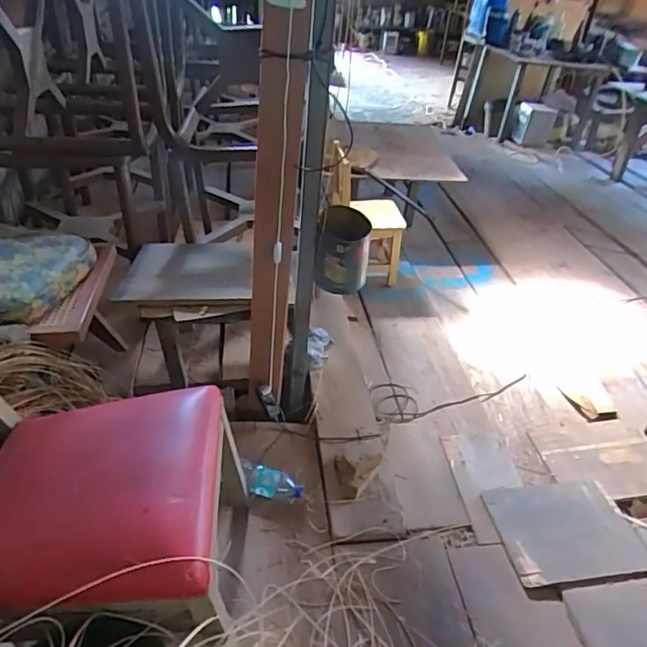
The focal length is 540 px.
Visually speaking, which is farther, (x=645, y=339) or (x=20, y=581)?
(x=645, y=339)

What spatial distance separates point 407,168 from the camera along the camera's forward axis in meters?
2.52

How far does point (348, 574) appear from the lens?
1339 mm

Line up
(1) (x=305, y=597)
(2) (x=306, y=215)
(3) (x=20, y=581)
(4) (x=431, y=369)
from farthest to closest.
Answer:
1. (4) (x=431, y=369)
2. (2) (x=306, y=215)
3. (1) (x=305, y=597)
4. (3) (x=20, y=581)

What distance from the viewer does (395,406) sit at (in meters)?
1.86

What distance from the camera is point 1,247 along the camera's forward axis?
1.57m

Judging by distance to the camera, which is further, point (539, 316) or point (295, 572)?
point (539, 316)

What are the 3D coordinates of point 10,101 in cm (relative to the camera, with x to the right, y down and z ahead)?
(-121.3, -86.2, 207.5)

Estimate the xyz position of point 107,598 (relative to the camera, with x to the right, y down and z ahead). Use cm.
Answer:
(-36.3, 46.3, 91.2)

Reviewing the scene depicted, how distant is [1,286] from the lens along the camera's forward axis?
1432 mm

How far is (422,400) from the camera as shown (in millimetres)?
1880

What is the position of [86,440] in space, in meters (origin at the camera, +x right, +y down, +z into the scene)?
(-0.476, 0.234, 1.081)

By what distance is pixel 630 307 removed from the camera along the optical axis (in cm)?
238.3

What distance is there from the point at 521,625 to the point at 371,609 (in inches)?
13.97

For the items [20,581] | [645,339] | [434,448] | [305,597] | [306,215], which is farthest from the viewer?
[645,339]

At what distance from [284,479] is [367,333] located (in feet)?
2.66

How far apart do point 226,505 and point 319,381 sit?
0.57 metres

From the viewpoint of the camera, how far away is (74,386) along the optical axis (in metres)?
1.43

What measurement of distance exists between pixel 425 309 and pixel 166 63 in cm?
170.2

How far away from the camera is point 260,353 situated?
185.7cm

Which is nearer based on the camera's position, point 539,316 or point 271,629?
point 271,629

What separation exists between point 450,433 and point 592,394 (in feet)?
1.97

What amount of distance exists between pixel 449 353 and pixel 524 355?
31.0 cm
